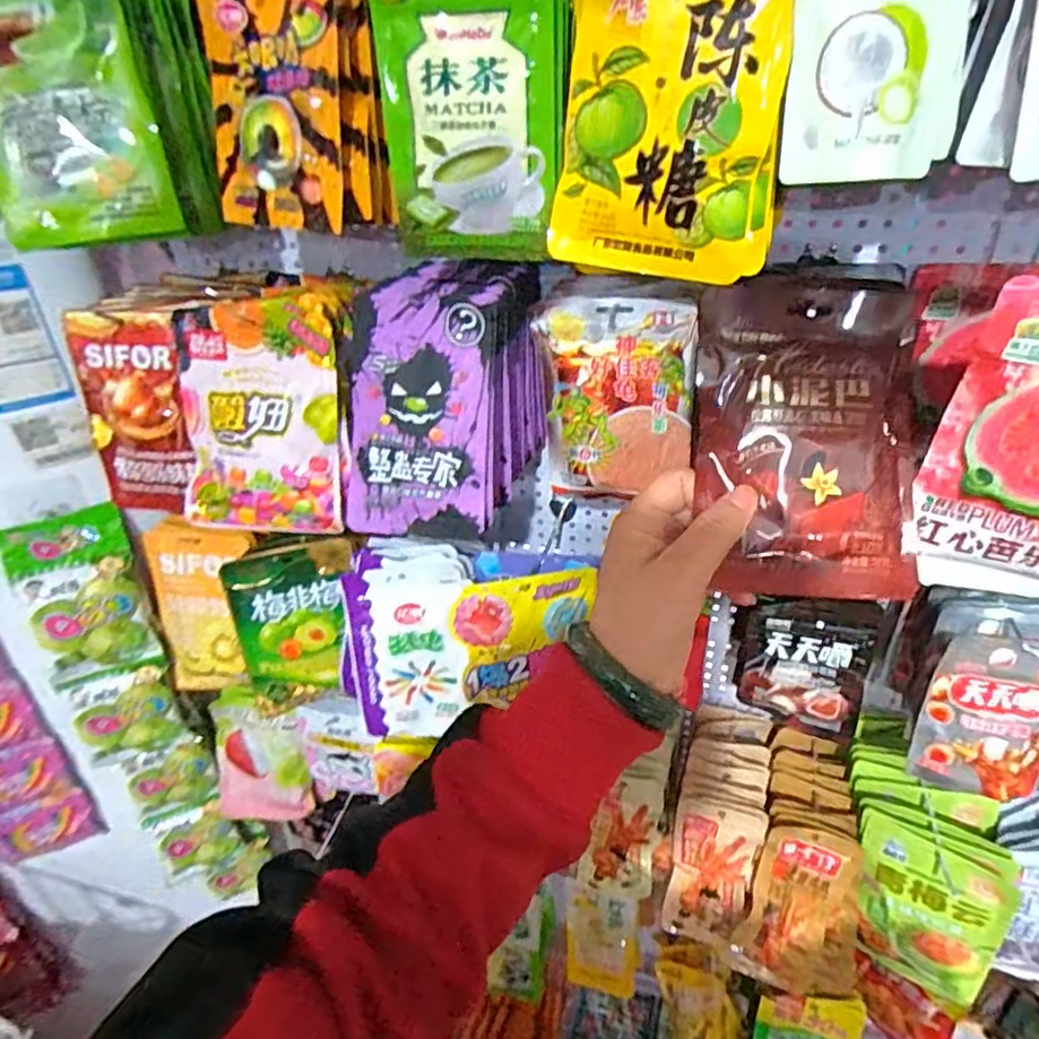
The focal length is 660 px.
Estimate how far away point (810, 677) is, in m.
0.508
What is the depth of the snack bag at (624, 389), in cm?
44.9
